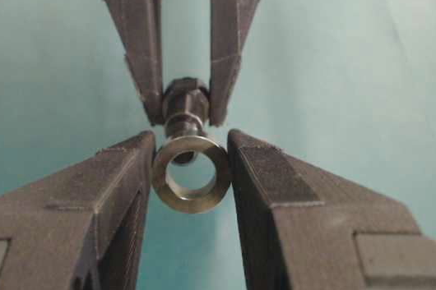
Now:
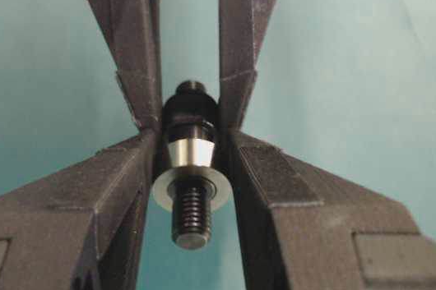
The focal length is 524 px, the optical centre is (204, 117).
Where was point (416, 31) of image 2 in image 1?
[401, 42]
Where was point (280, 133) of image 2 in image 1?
[272, 133]
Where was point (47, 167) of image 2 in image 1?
[56, 160]
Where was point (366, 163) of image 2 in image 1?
[352, 161]
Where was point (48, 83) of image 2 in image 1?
[58, 84]
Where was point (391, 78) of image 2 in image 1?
[377, 84]
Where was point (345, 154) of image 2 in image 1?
[333, 153]
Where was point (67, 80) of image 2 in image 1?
[75, 81]
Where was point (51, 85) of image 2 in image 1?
[60, 86]
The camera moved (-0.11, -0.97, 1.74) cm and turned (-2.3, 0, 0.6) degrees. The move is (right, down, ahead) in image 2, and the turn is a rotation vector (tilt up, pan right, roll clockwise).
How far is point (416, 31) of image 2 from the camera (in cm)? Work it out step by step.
Match in image 1: (401, 42)
Lens distortion: small
Without the rotation = (401, 42) rotated by (2.3, 0, -0.6) degrees = (401, 18)
Shift in x = 401 − 416 = -15 px
Pixels from centre = 401 − 204 = 197 px
Depth = (focal length × move right − pixels from centre × move ahead) ÷ shift = (524 × (-0.11) − 197 × 1.74) ÷ (-15) = (-57.64 − 342.78) ÷ (-15) = -400.42 ÷ (-15) = 26.7 cm
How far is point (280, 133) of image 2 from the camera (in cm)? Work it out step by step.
Match in image 1: (272, 133)
Lens distortion: small
Without the rotation = (272, 133) rotated by (2.3, 0, -0.6) degrees = (272, 111)
Shift in y = 111 − 133 = -22 px
Pixels from centre = 111 − 117 = -6 px
Depth = (focal length × move down − pixels from centre × move ahead) ÷ shift = (524 × (-0.97) − (-6) × 1.74) ÷ (-22) = (-508.28 − (-10.44)) ÷ (-22) = -497.84 ÷ (-22) = 22.6 cm
